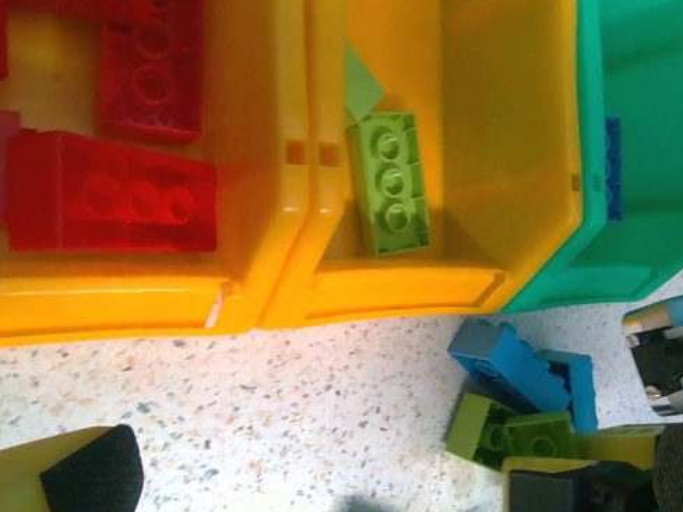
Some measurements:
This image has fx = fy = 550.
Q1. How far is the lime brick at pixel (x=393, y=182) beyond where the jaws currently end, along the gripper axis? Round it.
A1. 7in

